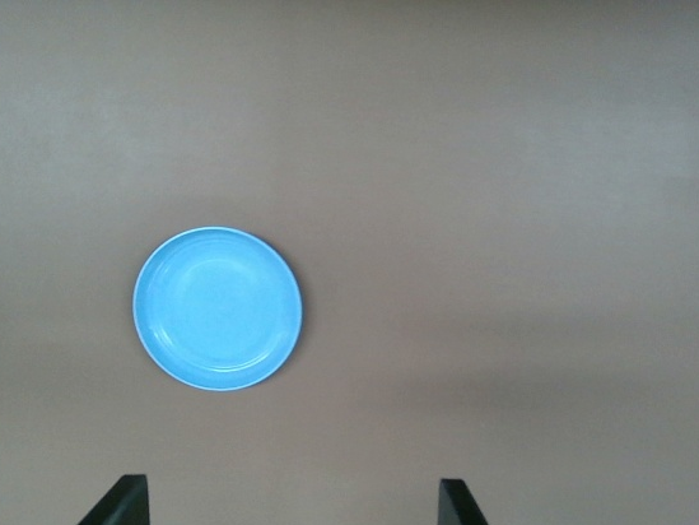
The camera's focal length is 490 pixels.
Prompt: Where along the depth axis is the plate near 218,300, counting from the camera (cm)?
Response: 59.3

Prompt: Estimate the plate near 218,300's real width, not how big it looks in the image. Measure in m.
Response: 0.199

